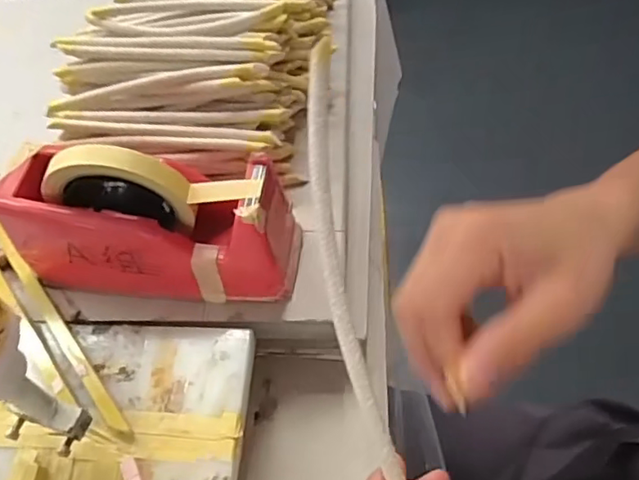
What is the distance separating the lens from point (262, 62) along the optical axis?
0.451 meters

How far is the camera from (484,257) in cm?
26.6

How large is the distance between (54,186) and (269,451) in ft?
0.796

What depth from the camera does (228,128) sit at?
0.454 meters

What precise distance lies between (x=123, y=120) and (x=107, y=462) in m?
0.260

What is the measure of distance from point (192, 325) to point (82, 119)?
0.191 metres

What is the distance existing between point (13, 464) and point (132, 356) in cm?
10.1

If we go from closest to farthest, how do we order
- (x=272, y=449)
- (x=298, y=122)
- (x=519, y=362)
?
(x=519, y=362)
(x=272, y=449)
(x=298, y=122)

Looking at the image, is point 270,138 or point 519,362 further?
point 270,138

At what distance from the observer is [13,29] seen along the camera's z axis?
0.637 m

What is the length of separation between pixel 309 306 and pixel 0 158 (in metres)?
0.335

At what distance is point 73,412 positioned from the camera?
1.099ft

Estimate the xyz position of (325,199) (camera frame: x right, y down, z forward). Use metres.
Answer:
(0.003, -0.019, 0.268)

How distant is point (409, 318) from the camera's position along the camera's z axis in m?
0.282

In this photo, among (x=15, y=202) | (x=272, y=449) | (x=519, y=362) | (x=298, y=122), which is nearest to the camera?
(x=519, y=362)

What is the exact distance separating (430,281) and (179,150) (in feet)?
0.869

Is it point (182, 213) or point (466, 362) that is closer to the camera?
point (466, 362)

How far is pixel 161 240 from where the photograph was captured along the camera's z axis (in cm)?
38.4

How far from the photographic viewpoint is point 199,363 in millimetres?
403

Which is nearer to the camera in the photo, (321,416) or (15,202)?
(15,202)

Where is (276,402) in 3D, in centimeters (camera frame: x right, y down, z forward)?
(-3.4, 12.8, 44.9)

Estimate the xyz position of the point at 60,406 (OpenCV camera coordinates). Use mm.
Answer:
(-154, 99, 335)

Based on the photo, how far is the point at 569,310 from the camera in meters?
0.268
